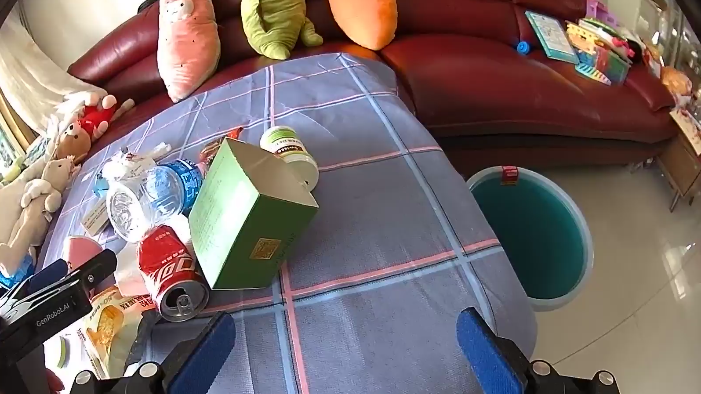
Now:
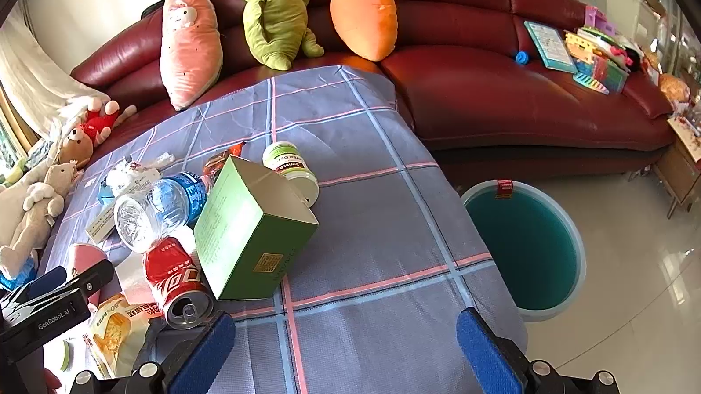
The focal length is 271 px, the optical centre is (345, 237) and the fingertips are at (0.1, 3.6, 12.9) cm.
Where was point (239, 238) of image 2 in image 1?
[234, 223]
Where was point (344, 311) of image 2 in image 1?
[346, 300]
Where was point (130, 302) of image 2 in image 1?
[123, 294]
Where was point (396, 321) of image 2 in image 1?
[401, 310]
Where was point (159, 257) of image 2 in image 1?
[153, 246]
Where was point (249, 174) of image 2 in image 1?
[245, 157]
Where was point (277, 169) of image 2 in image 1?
[275, 152]
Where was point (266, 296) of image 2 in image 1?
[264, 285]
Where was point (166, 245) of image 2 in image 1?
[160, 234]
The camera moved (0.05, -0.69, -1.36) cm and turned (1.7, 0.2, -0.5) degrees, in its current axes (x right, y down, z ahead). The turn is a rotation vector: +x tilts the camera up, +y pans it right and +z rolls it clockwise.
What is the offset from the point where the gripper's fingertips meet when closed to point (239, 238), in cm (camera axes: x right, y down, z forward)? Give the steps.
Match in image 1: (234, 223)
Lens distortion: small
With the camera's turn undone = (234, 223) rotated by (-1.7, -0.2, 0.5) degrees = (233, 230)
Parallax in y = 230 - 238 = -8 px, too small to triangulate
Depth by eye: about 19.5 cm
Right of the camera: about -8.1 cm
Down from the camera: about 0.1 cm
From the fingertips = (right, down, depth) - fingertips = (-8.1, 0.1, 19.5) - (0.1, 3.6, 12.9) = (-8.2, -3.5, 6.6) cm
Would closing now pinch that exact spot? no
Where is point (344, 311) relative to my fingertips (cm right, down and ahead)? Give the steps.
Match in image 1: (346, 300)
Lens distortion: small
With the camera's turn undone = (346, 300) rotated by (-1.7, -0.2, 0.5) degrees = (344, 309)
Parallax in y = 309 - 311 = -2 px, too small to triangulate
Depth by eye: about 24.1 cm
Right of the camera: about -0.1 cm
Down from the camera: about 6.8 cm
From the fingertips = (right, down, depth) - fingertips = (-0.1, 6.8, 24.1) - (0.1, 3.6, 12.9) = (-0.2, 3.2, 11.2) cm
Would closing now pinch that exact spot? no
